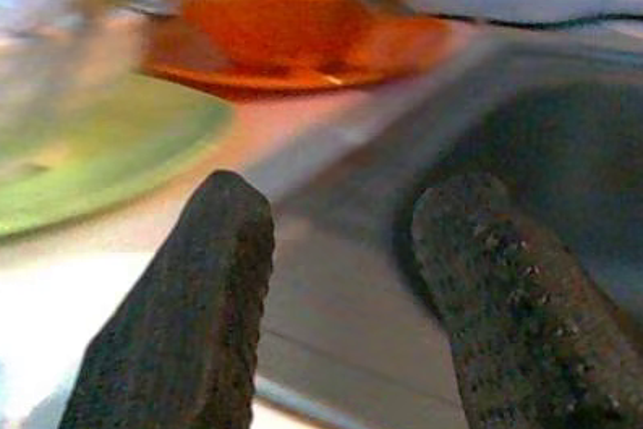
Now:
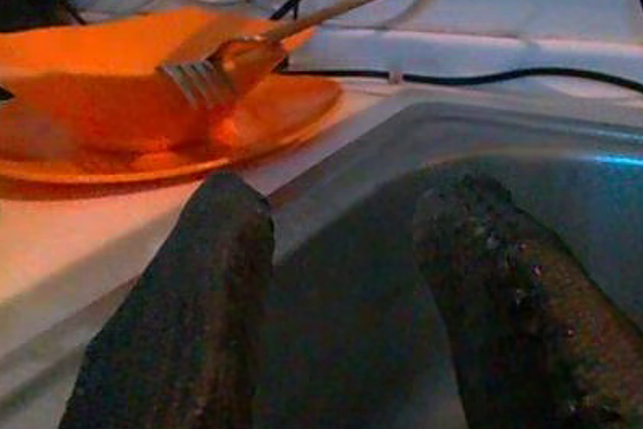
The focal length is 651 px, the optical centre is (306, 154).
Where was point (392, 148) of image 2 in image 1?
[499, 75]
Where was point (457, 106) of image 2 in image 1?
[545, 44]
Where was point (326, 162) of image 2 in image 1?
[447, 84]
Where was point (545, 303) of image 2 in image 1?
on the gripper
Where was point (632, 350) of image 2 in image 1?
on the gripper
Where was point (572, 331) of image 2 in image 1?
on the gripper
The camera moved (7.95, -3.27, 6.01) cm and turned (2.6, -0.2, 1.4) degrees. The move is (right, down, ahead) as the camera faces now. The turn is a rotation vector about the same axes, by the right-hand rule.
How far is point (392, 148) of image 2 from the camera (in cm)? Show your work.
Match in image 1: (499, 75)
Lens distortion: small
Corrected for the turn = (499, 75) rotated by (-2.6, 0.2, -1.4) degrees = (499, 100)
Parallax in x = 499 - 392 = 107 px
Pixels from centre = 499 - 306 = 193 px
Depth = (focal length × move right - pixels from centre × move ahead) / parallax = (651 × 7.95 - 193 × 6.01) / 107 = (5175.45 - 1159.93) / 107 = 4015.52 / 107 = 37.5 cm
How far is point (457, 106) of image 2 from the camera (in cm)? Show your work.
Match in image 1: (545, 44)
Lens distortion: small
Corrected for the turn = (545, 44) rotated by (-2.6, 0.2, -1.4) degrees = (544, 68)
Parallax in x = 544 - 457 = 87 px
Pixels from centre = 544 - 306 = 238 px
Depth = (focal length × move right - pixels from centre × move ahead) / parallax = (651 × 7.95 - 238 × 6.01) / 87 = (5175.45 - 1430.38) / 87 = 3745.07 / 87 = 43.0 cm
